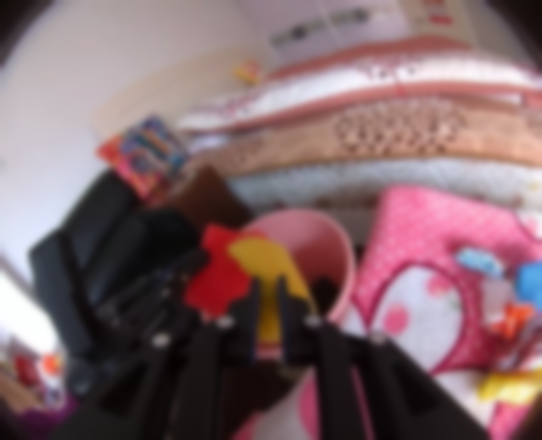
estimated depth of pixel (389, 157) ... 38.6 cm
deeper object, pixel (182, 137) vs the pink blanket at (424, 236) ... pixel (182, 137)
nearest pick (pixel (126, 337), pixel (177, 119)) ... pixel (126, 337)
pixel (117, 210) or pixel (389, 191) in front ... pixel (389, 191)
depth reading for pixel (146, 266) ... 80.8 cm
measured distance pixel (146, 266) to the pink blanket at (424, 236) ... 96.1 cm
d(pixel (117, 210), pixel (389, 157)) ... 104.6 cm
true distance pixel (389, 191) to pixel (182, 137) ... 111.9 cm
